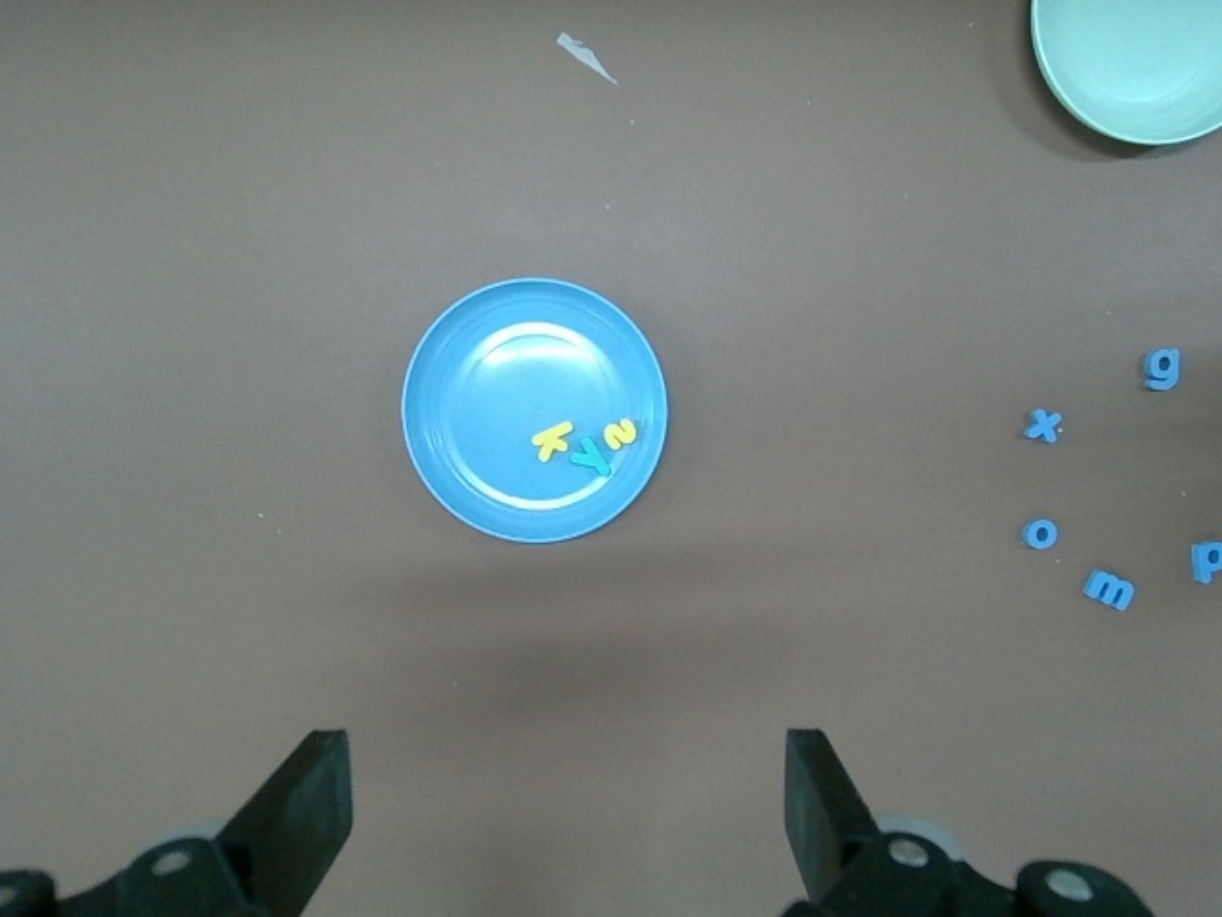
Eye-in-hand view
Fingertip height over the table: 424mm.
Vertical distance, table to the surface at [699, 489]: 0mm.
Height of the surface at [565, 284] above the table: 29mm.
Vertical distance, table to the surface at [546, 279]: 25mm.
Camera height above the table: 581mm.
